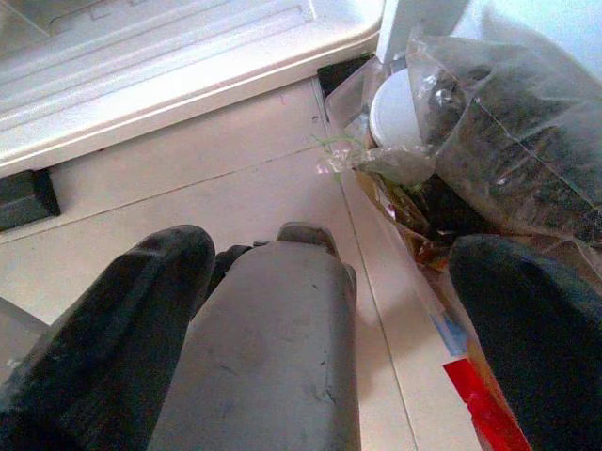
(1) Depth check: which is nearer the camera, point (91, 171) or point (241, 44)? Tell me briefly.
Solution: Closer: point (241, 44)
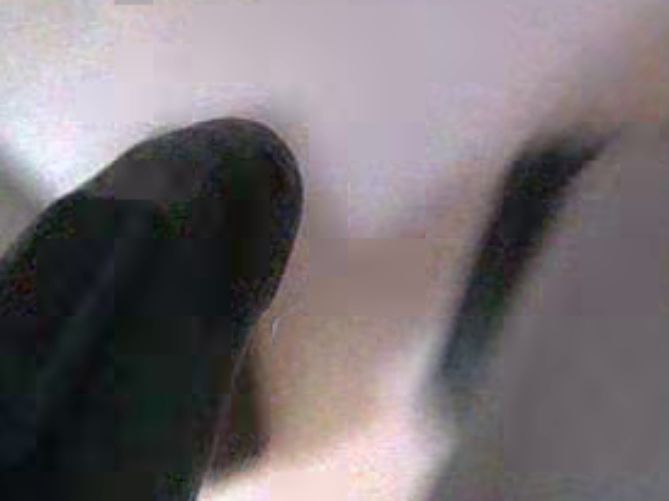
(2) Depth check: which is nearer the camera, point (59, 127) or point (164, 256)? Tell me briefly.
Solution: Closer: point (164, 256)
